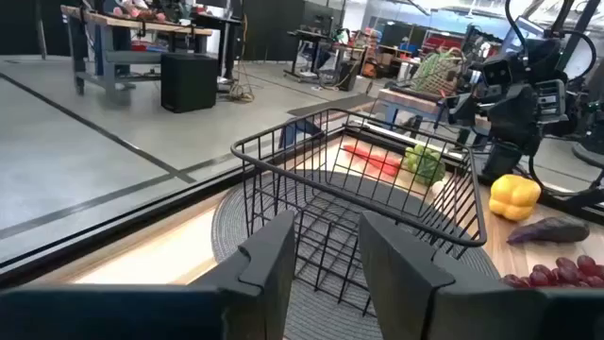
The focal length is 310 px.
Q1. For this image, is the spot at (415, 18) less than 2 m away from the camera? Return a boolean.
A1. False

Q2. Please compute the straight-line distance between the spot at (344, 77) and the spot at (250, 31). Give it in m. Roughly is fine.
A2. 1.8 m

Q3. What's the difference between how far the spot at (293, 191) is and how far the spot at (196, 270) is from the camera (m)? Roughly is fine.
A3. 0.2 m

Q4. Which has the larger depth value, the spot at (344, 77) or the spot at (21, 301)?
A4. The spot at (344, 77)

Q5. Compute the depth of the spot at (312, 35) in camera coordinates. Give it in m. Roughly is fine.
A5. 5.1 m

